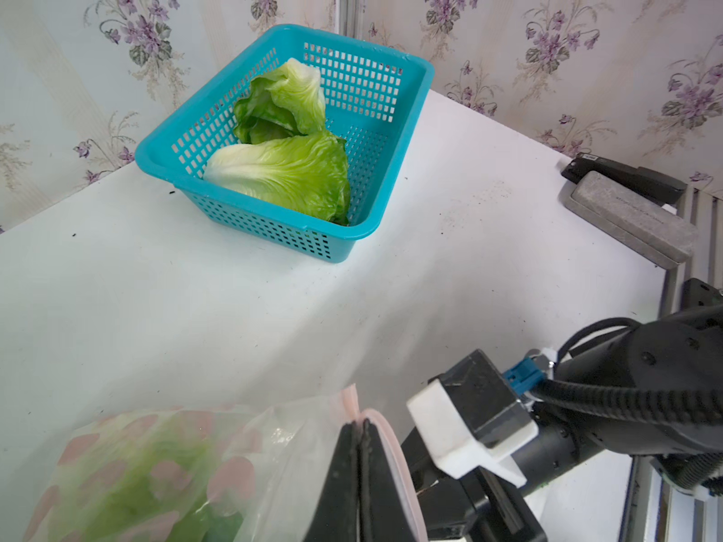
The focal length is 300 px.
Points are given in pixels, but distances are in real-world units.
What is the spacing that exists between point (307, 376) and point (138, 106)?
453 mm

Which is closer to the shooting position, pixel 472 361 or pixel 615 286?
pixel 472 361

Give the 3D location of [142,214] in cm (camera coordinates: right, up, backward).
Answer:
(-29.0, 7.0, -40.0)

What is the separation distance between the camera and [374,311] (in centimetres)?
36.0

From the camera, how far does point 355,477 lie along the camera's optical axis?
0.072m

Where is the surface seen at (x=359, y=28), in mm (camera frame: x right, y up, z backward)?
(-6, 536, -711)

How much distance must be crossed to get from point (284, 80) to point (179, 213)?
0.720 feet

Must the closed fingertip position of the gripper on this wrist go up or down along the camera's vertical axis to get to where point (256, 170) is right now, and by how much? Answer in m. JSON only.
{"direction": "up", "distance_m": 0.155}

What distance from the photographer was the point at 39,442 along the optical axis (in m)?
0.268

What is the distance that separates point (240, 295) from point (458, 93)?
621 millimetres

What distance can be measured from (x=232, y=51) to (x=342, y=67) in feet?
0.674

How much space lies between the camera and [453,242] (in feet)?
1.390

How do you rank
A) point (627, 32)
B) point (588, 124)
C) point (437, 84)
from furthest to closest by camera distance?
point (437, 84) → point (588, 124) → point (627, 32)

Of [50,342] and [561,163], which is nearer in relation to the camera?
[50,342]

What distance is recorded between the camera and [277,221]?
0.281 m

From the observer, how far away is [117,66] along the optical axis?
40.8 centimetres

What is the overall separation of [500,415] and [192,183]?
1.014 ft

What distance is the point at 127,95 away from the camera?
433 millimetres

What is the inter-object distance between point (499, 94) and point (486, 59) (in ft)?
0.220

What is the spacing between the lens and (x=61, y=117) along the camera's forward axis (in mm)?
384

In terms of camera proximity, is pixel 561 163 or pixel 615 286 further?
pixel 561 163

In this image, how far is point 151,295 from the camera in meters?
0.346

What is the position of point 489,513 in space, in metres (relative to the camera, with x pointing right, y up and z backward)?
(0.075, -0.134, -0.181)

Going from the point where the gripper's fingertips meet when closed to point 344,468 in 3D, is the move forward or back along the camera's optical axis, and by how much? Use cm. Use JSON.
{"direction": "back", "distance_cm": 2.1}

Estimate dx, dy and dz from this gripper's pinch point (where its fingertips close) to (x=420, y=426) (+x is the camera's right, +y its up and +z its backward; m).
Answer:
(0.028, -0.020, -0.051)

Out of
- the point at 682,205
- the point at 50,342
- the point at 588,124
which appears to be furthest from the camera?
the point at 588,124

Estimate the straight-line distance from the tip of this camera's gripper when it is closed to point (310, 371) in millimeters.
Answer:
235
